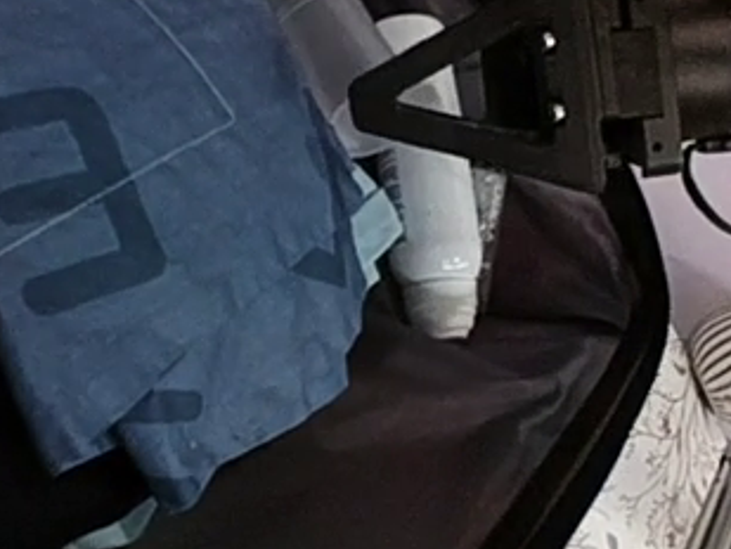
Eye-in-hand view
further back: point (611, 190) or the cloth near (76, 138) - point (611, 190)
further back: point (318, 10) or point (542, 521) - point (318, 10)
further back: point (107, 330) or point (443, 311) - point (443, 311)
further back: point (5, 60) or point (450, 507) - point (450, 507)
